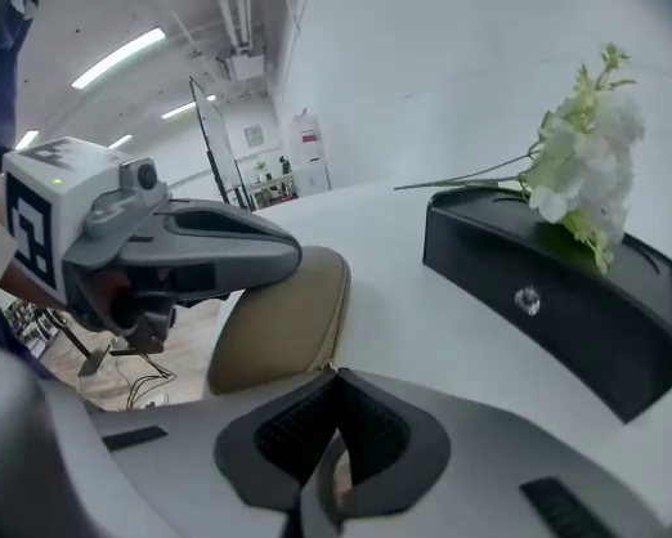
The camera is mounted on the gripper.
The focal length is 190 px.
<question>What's the distance to the spot at 415,372 from the camera position? (in centimetres) Roughly is fine.</question>
<answer>About 12 cm</answer>
<question>what depth is the spot at 180,189 at
(in centimetres) Roughly is fine.</question>
<answer>About 423 cm</answer>
<question>In three-dimensional space, how far apart are the spot at 343,223 and the spot at 364,250? (in centimetres) Roughly is fine.</question>
<answer>About 14 cm</answer>
